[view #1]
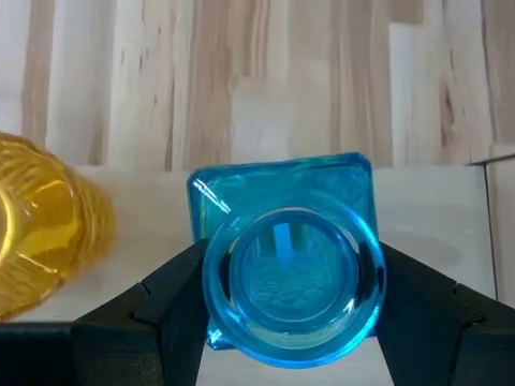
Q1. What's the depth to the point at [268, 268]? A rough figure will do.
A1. Approx. 9 cm

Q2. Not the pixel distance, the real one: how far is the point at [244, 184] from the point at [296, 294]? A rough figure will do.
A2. Approx. 4 cm

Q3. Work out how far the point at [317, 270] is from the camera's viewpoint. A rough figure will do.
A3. Approx. 8 cm

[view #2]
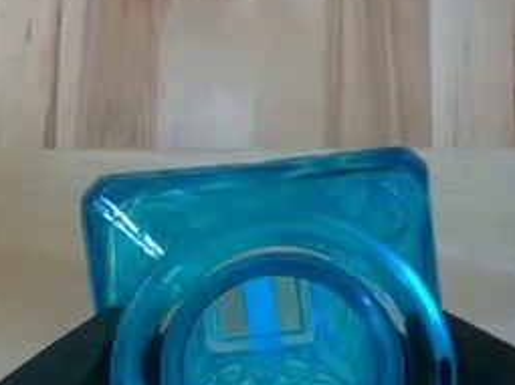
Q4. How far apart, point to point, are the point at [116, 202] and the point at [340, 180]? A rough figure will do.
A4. Approx. 4 cm

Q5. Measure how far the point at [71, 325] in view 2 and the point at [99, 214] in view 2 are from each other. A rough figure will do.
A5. Approx. 13 cm

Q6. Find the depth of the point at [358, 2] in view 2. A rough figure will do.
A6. Approx. 33 cm

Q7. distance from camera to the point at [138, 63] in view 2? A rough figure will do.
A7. Approx. 30 cm

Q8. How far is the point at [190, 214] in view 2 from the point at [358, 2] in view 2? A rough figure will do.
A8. Approx. 25 cm

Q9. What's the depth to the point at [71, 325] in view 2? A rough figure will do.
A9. Approx. 23 cm

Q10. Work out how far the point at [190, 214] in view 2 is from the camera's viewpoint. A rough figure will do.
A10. Approx. 11 cm

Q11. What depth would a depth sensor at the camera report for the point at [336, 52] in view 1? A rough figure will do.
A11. Approx. 29 cm

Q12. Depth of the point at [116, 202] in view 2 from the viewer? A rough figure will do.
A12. Approx. 11 cm

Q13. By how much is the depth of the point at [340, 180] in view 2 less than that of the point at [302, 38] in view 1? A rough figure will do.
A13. 18 cm

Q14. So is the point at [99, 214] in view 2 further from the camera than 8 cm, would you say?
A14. Yes

